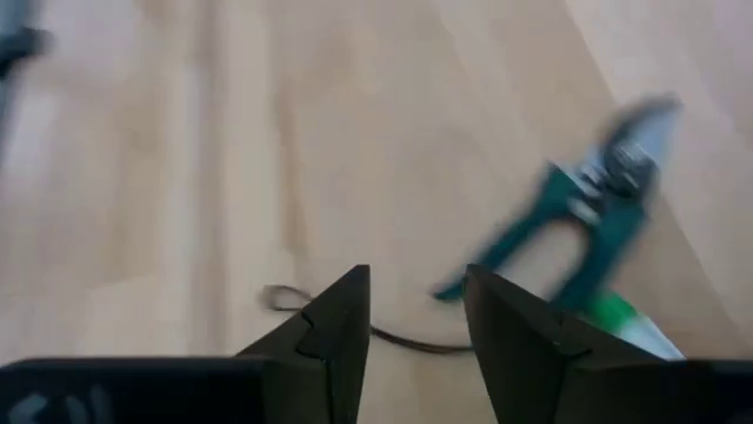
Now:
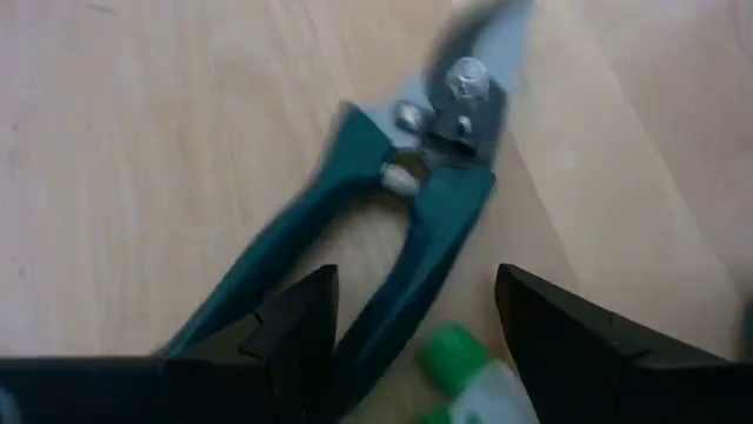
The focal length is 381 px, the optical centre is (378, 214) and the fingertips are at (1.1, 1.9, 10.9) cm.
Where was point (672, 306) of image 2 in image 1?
out of view
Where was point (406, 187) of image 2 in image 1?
[592, 219]
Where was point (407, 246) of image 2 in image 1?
[592, 252]
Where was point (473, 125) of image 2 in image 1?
[636, 183]
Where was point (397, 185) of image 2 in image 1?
[585, 217]
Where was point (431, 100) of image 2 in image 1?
[604, 165]
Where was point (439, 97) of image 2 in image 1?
[610, 163]
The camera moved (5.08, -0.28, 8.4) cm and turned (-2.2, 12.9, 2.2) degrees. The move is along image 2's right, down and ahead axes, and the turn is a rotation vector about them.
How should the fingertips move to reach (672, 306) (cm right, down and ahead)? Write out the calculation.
Match in image 1: out of view, so can't triangulate
Depth by eye ≈ 11.5 cm
Right of the camera = (x - centre x) * depth / focal length = (672 - 378) * 11.5 / 381 = 8.9 cm
Down from the camera = (y - centre y) * depth / focal length = (306 - 214) * 11.5 / 381 = 2.8 cm
Offset = (right, down, depth) - fingertips = (8.9, 2.8, 11.5) - (1.1, 1.9, 10.9) = (7.8, 0.9, 0.6) cm
Between the fingers? no
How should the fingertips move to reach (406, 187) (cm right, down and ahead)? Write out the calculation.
Match in image 1: (592, 219)
Lens distortion: small
With the camera's turn undone = (592, 219) rotated by (2.2, -12.9, -2.2) degrees = (490, 199)
Shift in x = 490 - 406 = 84 px
Pixels from centre = 490 - 378 = 112 px
Depth = (focal length * move right - pixels from centre * move ahead) / shift = (381 * 5.08 - 112 * 8.4) / 84 = (1935.48 - 940.8) / 84 = 994.68 / 84 = 11.8 cm
Right of the camera = (x - centre x) * depth / focal length = (406 - 378) * 11.8 / 381 = 0.9 cm
Down from the camera = (y - centre y) * depth / focal length = (187 - 214) * 11.8 / 381 = -0.8 cm
Offset = (right, down, depth) - fingertips = (0.9, -0.8, 11.8) - (1.1, 1.9, 10.9) = (-0.2, -2.7, 0.9) cm
Between the fingers? no
